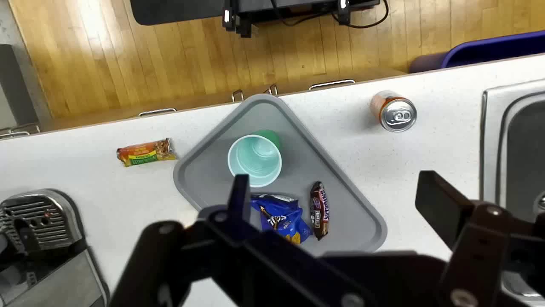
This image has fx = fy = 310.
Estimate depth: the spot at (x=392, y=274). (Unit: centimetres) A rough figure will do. Close to 8 cm.
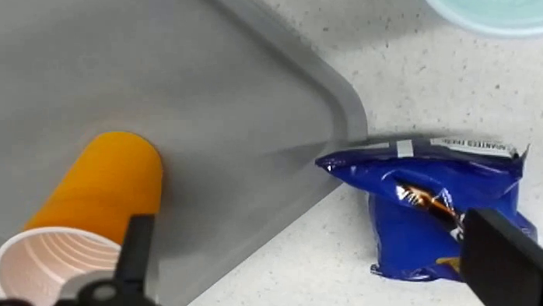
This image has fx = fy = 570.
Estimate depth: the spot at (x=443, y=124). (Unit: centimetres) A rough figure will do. Close to 38 cm.
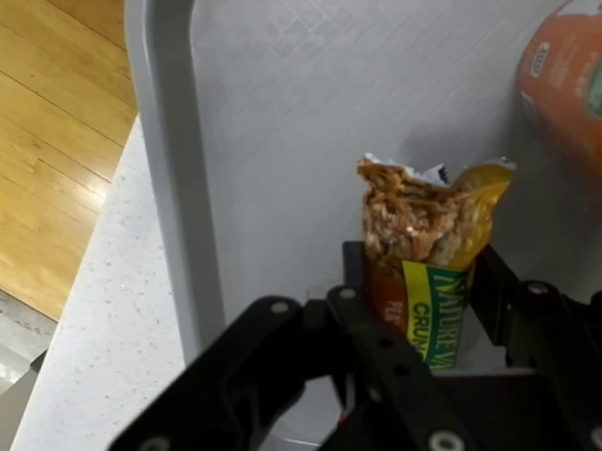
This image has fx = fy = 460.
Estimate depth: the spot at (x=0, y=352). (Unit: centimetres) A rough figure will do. Close to 168 cm.
